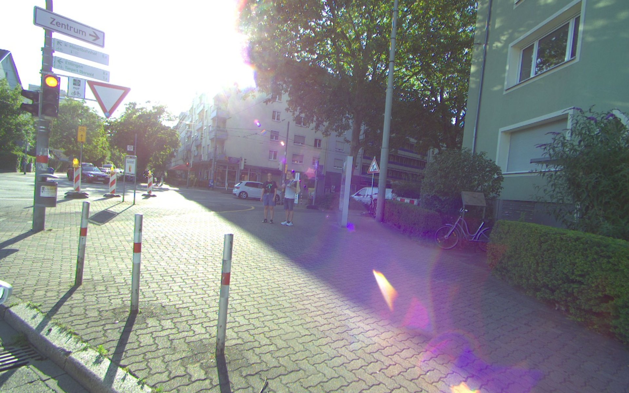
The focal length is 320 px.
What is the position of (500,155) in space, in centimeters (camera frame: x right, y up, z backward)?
(665, 174, -1166)

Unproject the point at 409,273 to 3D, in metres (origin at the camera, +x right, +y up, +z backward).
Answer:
(1.72, -1.21, -5.95)

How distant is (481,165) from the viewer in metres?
9.66

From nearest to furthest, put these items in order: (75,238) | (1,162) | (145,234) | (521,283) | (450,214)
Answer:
(521,283)
(75,238)
(145,234)
(450,214)
(1,162)

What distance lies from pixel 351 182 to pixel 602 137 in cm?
702

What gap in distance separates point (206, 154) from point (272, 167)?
1030 cm

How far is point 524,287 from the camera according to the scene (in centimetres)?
500

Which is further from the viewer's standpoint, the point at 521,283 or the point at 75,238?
the point at 75,238

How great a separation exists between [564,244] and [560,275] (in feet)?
1.32

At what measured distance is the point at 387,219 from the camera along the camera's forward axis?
13280 millimetres

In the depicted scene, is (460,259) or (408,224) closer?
(460,259)

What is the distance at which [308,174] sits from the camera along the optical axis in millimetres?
47742

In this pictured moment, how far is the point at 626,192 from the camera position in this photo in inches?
180

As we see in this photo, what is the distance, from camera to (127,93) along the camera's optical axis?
717 cm

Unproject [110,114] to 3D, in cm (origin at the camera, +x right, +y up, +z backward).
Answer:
(-449, 191, -708)

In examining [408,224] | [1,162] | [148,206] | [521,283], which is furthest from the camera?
[1,162]

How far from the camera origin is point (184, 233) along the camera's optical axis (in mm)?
7796

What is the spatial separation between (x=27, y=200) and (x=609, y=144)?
16.0 meters

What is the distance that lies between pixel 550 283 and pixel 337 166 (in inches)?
1905

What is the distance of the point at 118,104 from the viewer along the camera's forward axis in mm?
7102

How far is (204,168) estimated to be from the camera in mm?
48478

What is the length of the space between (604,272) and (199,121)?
198ft

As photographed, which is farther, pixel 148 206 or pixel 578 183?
pixel 148 206
